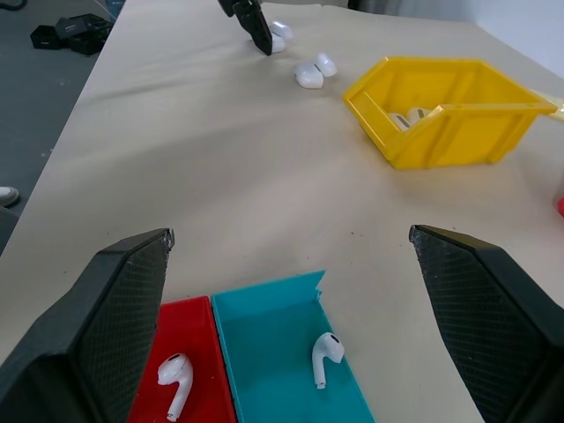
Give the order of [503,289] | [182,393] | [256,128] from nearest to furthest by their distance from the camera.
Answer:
[503,289] < [182,393] < [256,128]

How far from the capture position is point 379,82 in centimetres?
40.4

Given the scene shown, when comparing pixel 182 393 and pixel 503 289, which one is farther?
pixel 182 393

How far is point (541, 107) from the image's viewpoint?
35.1 centimetres

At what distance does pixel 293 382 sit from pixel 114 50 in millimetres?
506

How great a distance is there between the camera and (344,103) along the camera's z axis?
458 millimetres

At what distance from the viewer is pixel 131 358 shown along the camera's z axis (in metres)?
0.072

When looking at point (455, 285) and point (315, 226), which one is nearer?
point (455, 285)

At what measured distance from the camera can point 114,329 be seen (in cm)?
6.5

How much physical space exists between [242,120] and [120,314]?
352mm

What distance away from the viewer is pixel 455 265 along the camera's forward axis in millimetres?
81

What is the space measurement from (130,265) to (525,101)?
43.7 centimetres

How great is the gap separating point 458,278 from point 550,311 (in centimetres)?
2.0

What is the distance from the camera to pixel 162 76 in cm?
45.4

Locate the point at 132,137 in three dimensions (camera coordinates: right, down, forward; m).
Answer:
(-0.148, -0.075, 0.352)

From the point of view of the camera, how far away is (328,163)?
1.181 ft

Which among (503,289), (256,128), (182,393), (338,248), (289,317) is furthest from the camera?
(256,128)

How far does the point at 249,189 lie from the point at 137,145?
12.5cm

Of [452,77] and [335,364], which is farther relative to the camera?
[452,77]

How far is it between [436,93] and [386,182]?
0.563 feet

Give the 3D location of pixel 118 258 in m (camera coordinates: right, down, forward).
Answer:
(-0.034, 0.010, 0.074)

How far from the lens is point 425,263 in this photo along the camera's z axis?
96mm

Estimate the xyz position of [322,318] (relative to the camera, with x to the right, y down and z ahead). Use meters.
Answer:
(0.028, 0.070, 0.229)
